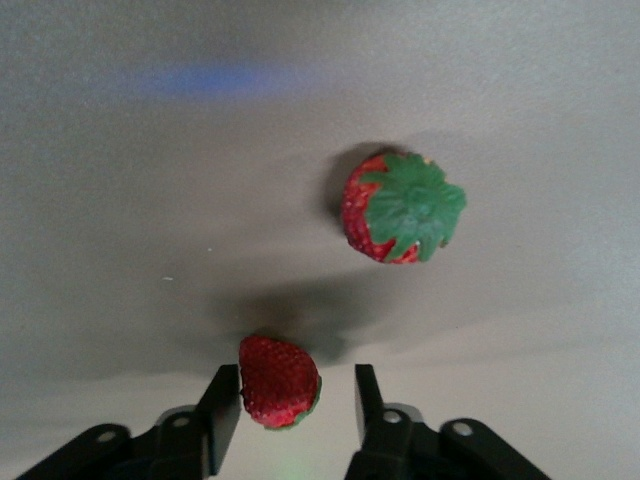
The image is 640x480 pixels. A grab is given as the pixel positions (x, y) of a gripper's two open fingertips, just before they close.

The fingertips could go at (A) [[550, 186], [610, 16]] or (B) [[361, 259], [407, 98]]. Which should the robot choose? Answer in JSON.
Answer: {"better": "B", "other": "misses"}

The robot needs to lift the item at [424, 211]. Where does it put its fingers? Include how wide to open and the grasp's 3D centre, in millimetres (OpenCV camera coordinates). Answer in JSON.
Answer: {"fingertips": [[279, 207], [499, 174]], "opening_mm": 65, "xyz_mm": [20, -14, 111]}

